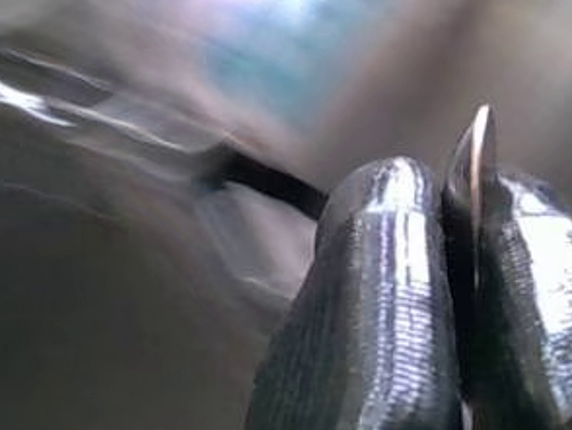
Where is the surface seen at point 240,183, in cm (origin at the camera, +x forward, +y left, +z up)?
(48.5, 2.8, 2.0)

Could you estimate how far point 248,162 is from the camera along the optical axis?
0.48 metres

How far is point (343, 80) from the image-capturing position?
0.45m

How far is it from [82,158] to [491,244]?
0.38 meters

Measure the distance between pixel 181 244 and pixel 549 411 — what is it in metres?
0.34

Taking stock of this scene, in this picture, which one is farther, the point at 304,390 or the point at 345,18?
the point at 345,18

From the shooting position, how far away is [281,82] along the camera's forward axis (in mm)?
449

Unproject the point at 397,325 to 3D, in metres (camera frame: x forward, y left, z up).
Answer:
(0.063, -0.009, -0.009)

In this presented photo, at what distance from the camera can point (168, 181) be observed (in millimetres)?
438

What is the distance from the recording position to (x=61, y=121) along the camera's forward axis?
434 mm

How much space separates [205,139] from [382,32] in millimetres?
123

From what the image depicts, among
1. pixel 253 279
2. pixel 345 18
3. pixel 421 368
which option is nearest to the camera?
pixel 421 368

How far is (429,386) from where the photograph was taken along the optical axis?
59mm

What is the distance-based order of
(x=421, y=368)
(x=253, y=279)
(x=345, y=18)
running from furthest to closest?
1. (x=345, y=18)
2. (x=253, y=279)
3. (x=421, y=368)

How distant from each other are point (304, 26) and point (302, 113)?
56 millimetres

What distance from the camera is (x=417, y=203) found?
0.08 m

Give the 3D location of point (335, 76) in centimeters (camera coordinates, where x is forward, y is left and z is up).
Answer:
(45.1, -2.9, 8.1)

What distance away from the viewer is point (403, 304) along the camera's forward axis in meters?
0.07

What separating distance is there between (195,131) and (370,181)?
39.6 cm

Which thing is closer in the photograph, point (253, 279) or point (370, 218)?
point (370, 218)

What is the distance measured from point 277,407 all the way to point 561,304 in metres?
0.03

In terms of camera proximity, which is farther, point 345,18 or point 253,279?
point 345,18

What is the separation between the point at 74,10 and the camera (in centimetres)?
43.3
